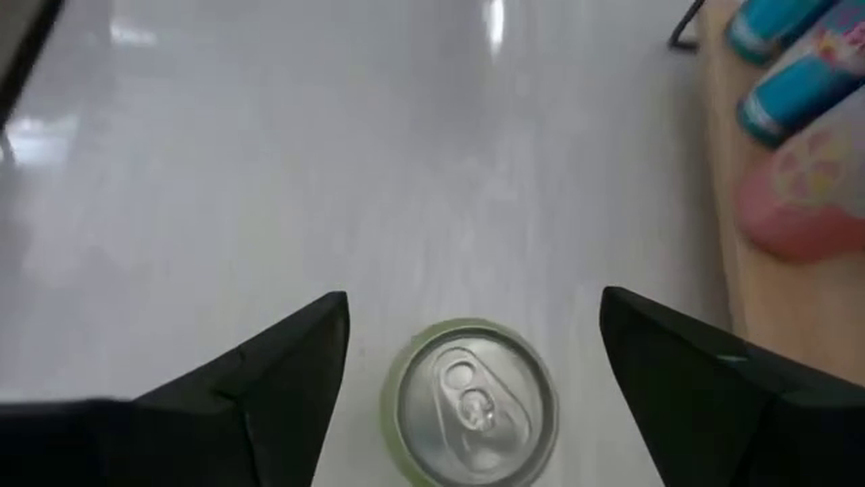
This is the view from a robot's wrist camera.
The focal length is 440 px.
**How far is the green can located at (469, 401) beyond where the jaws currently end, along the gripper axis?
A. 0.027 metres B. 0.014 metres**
A.

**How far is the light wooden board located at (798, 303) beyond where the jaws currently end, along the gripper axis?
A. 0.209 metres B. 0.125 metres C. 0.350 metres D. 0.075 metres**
B.

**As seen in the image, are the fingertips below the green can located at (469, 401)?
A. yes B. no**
B.

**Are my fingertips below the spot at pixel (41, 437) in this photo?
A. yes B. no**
B.

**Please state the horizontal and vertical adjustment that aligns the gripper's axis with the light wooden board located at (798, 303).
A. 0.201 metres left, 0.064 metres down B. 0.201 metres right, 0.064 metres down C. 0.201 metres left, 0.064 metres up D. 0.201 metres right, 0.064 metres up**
B.

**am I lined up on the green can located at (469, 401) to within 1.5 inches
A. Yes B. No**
B.

